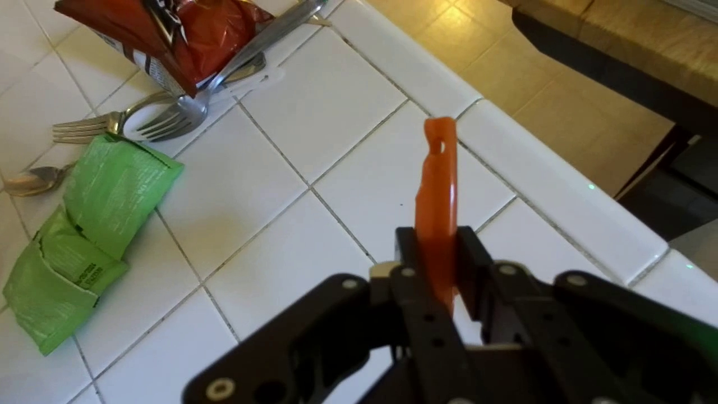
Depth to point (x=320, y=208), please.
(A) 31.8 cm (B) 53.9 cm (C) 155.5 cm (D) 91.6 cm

A

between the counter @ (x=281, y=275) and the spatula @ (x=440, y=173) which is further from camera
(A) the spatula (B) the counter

B

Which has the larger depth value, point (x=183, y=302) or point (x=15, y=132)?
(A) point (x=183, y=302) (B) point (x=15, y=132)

B

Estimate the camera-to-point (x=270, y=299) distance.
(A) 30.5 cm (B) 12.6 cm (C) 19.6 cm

A

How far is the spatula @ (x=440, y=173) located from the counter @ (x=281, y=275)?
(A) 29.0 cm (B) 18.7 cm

B

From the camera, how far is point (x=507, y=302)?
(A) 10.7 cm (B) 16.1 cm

A

